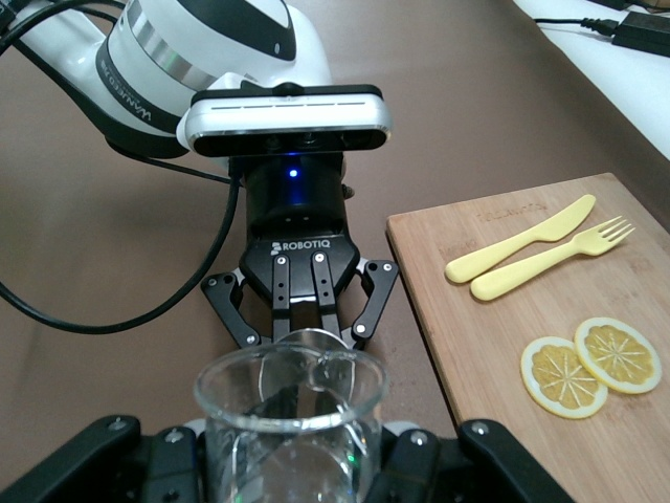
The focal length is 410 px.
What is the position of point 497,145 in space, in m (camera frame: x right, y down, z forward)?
(0.188, -0.127, 0.473)

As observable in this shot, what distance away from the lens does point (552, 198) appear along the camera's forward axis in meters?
0.394

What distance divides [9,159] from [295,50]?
1.524 ft

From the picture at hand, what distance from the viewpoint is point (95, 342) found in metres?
0.355

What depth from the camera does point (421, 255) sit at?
1.193ft

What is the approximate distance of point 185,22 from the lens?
24.9 centimetres

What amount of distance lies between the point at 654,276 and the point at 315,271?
0.961 feet

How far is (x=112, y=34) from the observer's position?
285mm

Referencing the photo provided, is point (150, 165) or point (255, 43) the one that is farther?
point (150, 165)

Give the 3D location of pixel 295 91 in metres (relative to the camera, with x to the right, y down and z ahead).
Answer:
(-0.024, -0.092, 0.230)

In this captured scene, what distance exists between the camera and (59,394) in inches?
12.94

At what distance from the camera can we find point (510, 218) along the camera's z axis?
381 mm

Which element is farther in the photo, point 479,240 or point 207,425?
point 479,240

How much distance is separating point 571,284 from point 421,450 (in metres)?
0.288

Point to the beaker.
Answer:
[291,420]

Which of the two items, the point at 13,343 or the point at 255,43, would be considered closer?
the point at 255,43

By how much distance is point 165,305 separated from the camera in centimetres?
27.2

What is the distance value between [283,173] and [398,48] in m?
0.468
